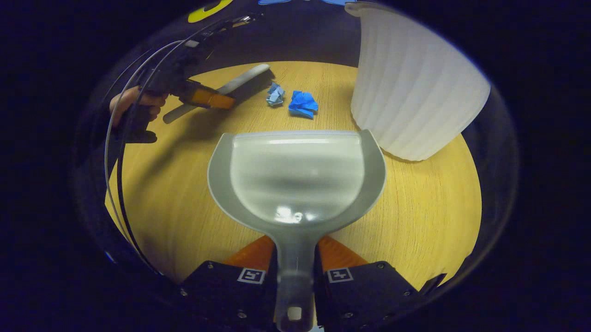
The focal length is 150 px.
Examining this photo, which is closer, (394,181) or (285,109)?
(394,181)

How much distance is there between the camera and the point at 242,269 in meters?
0.068

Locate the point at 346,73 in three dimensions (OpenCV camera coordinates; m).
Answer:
(0.149, -0.323, 0.328)

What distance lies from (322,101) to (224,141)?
199 mm

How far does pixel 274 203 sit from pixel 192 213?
0.424 ft

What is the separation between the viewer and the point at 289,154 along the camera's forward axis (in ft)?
0.614

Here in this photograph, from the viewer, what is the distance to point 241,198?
165 mm

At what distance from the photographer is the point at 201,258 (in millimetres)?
136

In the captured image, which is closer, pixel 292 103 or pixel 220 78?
pixel 292 103

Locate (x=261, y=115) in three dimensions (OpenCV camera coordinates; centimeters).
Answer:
(-6.2, -10.9, 24.3)

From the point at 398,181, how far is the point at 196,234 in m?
0.298

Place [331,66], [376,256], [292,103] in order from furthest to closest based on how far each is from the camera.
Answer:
1. [331,66]
2. [292,103]
3. [376,256]

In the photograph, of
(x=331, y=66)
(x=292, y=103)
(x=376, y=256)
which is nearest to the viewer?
(x=376, y=256)

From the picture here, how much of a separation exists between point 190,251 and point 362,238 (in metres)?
0.234

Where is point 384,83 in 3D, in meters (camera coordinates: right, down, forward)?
(0.097, -0.108, 0.113)

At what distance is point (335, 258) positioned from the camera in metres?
0.089

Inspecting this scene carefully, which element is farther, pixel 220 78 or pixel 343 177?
pixel 220 78

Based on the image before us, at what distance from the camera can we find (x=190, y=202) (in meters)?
0.174

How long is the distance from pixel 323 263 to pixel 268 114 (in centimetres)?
25.7

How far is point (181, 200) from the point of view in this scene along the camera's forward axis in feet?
0.573

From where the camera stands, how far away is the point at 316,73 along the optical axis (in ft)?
1.053

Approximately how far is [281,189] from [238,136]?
108 mm

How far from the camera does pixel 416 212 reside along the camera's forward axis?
0.149m
